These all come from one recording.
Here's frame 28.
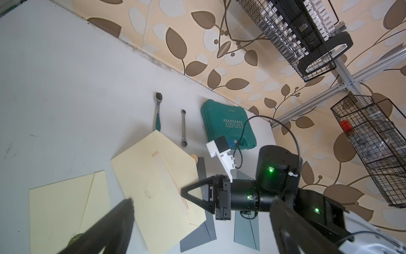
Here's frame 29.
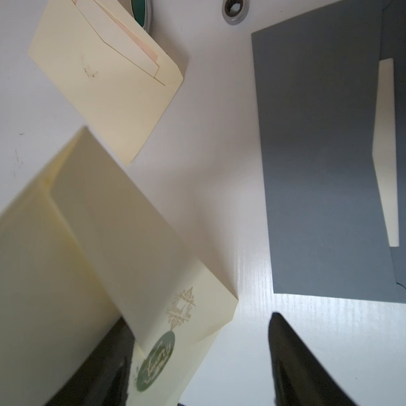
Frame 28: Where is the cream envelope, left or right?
left
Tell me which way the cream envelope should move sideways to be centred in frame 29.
right
